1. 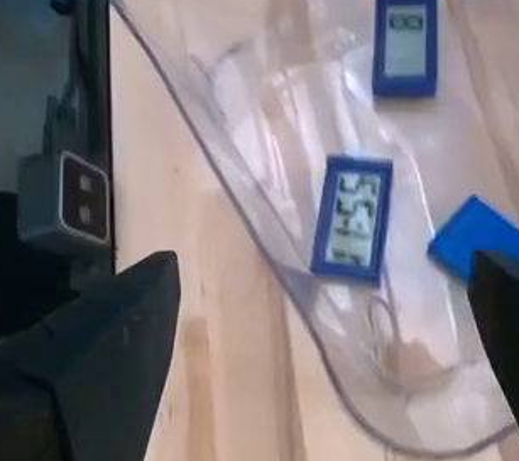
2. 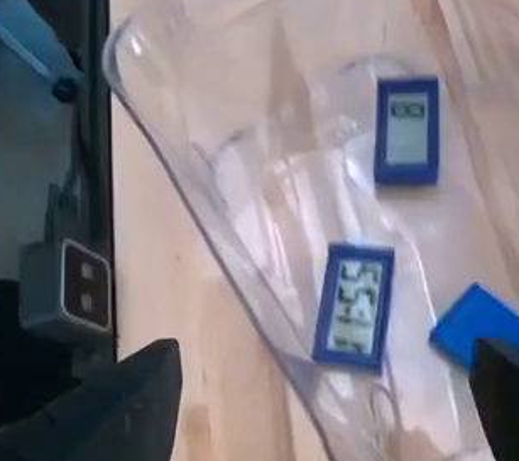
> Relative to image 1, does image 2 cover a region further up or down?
up
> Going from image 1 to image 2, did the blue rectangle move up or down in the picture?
down
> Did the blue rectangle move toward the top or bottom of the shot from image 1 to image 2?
bottom
